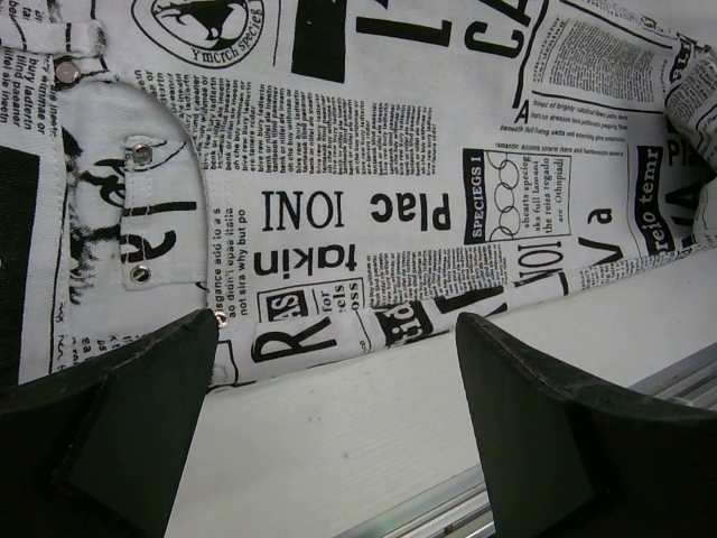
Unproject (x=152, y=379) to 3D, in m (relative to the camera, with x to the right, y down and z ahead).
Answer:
(-0.047, 0.025, 0.104)

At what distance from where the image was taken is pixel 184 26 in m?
0.17

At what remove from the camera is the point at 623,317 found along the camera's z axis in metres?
0.35

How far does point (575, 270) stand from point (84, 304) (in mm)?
299

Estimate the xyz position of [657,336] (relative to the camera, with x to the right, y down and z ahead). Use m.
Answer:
(0.266, 0.055, 0.377)

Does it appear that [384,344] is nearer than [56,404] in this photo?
No

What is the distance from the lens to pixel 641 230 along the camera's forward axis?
35.1 cm

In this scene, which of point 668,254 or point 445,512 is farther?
point 668,254

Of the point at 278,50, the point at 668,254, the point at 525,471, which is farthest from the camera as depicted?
the point at 668,254

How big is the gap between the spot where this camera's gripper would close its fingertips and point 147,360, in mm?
64

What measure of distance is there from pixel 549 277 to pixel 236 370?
216mm

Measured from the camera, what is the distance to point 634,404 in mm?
73

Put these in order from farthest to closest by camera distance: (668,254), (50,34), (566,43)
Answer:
(668,254) > (566,43) > (50,34)

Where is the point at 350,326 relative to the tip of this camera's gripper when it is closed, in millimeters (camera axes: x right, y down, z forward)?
(5, 11, 80)

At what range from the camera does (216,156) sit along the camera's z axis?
0.19 m

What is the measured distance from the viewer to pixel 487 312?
269 millimetres

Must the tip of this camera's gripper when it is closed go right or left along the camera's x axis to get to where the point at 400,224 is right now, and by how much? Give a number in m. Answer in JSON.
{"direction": "right", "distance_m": 0.033}

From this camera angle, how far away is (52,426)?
7.0 centimetres

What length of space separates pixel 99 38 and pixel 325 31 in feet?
0.32

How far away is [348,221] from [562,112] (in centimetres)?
17.8

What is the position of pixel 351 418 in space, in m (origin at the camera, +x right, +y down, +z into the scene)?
(0.001, 0.084, 0.255)

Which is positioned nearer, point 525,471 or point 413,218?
point 525,471

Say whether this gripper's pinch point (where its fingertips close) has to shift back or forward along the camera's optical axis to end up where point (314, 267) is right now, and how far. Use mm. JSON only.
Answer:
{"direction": "forward", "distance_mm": 75}

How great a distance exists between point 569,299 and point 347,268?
19.0 cm

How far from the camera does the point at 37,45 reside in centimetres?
15.0

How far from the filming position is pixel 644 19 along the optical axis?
322 millimetres

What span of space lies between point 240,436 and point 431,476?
5.22 inches
